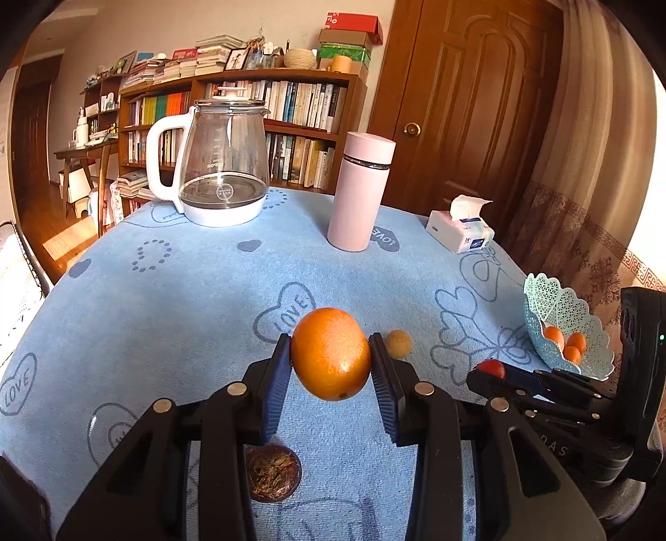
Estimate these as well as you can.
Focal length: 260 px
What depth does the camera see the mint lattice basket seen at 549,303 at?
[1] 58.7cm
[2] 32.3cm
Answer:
2
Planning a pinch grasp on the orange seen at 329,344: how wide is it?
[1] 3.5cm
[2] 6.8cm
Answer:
1
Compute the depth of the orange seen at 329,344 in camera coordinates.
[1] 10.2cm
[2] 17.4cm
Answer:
1
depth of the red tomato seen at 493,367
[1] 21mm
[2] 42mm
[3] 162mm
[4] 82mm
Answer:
3
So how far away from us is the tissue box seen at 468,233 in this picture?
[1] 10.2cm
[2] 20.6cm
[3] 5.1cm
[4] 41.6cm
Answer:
4
